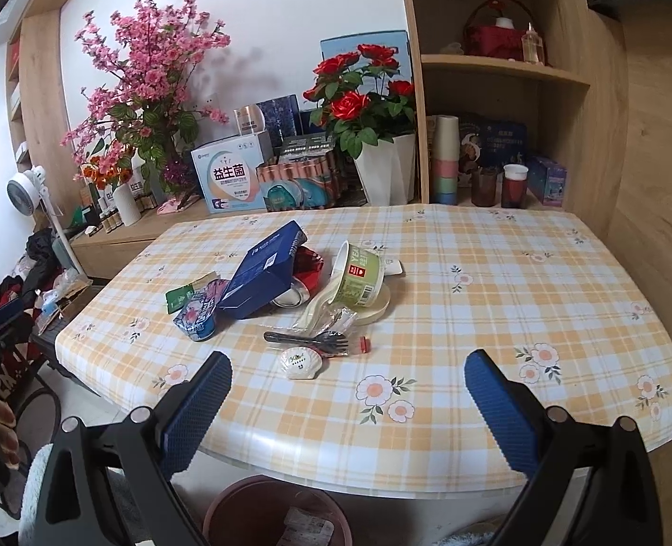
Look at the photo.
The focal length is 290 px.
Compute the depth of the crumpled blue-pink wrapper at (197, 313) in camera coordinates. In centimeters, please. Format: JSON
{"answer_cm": 41.6}
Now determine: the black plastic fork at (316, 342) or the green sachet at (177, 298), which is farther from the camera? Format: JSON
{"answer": "green sachet"}
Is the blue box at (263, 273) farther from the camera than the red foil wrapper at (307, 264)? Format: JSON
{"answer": false}
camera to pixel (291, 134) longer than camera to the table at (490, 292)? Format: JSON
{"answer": true}
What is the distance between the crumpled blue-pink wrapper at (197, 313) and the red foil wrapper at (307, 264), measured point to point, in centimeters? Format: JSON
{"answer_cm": 19.2}
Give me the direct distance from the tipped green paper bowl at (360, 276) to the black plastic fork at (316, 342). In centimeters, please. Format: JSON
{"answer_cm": 9.5}
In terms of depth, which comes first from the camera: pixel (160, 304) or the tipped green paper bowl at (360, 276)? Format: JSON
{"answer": "tipped green paper bowl at (360, 276)"}
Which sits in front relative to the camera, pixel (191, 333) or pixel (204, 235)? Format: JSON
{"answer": "pixel (191, 333)"}
